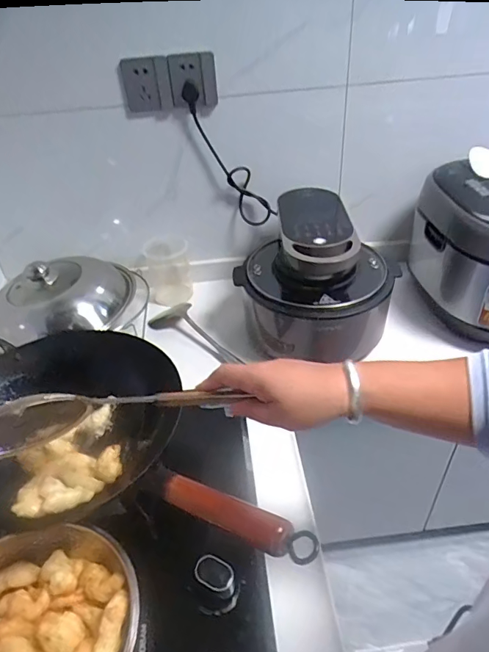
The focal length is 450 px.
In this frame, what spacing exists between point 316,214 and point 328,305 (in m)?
0.186

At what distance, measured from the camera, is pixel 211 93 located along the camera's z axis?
0.859m

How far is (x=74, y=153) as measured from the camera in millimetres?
1049

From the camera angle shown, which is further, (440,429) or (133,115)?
(133,115)

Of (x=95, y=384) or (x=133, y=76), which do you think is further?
(x=133, y=76)

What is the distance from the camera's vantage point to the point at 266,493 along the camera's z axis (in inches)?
25.18

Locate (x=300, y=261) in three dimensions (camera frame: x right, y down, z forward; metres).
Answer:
(0.094, -0.108, 0.747)

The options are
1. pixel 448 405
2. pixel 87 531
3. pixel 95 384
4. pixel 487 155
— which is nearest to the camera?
pixel 448 405

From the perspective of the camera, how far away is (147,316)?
3.255ft

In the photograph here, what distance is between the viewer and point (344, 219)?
0.845 m

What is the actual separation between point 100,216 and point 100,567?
2.940 feet

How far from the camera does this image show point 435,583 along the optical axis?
127.8cm

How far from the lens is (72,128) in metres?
0.991

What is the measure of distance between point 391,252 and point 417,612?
98.5 centimetres

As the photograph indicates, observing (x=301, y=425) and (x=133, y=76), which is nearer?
(x=301, y=425)

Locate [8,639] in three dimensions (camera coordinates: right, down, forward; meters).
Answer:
(-0.251, 0.333, 0.474)

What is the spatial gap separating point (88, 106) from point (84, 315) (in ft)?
1.432

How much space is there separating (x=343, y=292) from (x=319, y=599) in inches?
19.74

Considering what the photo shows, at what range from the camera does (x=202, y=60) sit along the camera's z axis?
83.7cm

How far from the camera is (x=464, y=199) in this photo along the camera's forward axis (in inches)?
31.11

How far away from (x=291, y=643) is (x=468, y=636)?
13.45 inches

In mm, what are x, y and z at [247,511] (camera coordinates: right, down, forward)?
(2, 175, 420)

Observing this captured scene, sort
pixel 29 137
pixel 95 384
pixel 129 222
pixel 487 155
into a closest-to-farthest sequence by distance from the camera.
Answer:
pixel 95 384 → pixel 487 155 → pixel 29 137 → pixel 129 222
